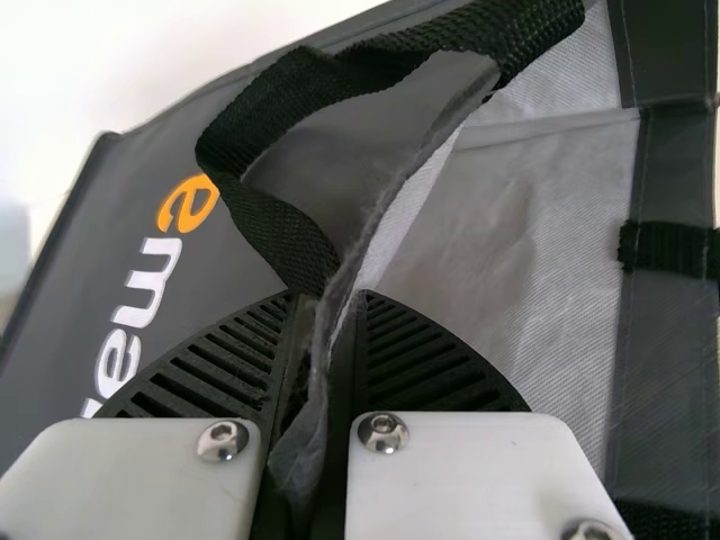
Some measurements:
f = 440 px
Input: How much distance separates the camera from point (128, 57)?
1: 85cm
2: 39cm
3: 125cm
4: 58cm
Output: 2: 39cm
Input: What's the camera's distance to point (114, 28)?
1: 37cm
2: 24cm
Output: 1: 37cm
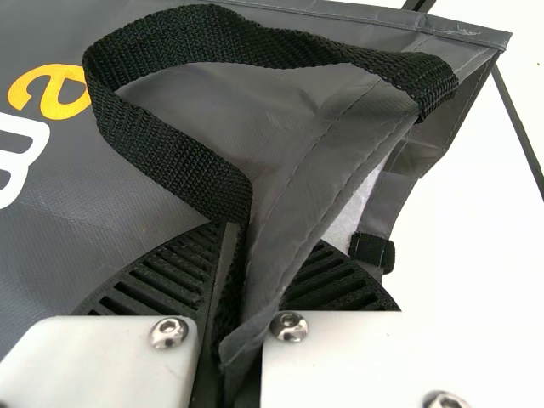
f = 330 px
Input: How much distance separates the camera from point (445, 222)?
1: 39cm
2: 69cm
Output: 1: 39cm
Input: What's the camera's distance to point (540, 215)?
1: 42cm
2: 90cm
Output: 1: 42cm
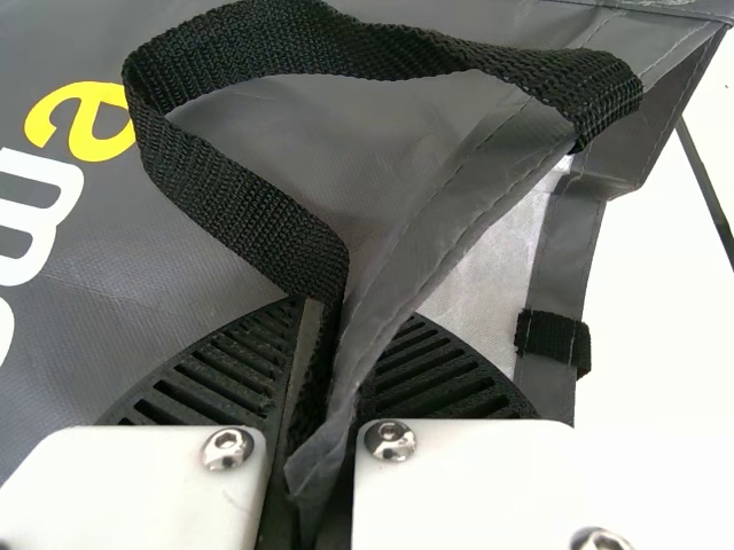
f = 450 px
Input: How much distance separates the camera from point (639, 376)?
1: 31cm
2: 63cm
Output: 1: 31cm
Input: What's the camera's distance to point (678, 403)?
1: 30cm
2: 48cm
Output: 1: 30cm
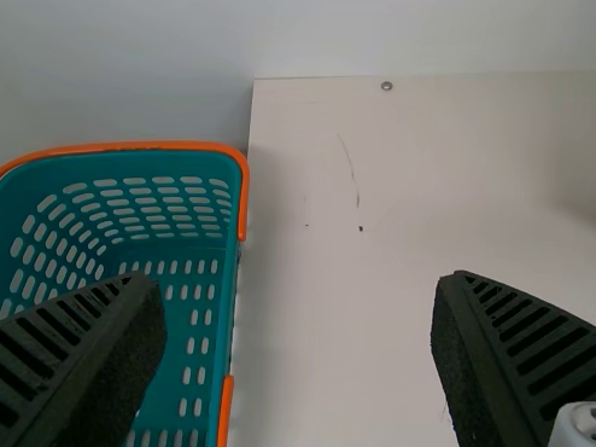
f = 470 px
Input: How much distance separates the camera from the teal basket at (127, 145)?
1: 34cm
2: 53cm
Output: 2: 53cm
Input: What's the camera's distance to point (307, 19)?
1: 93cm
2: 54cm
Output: 2: 54cm
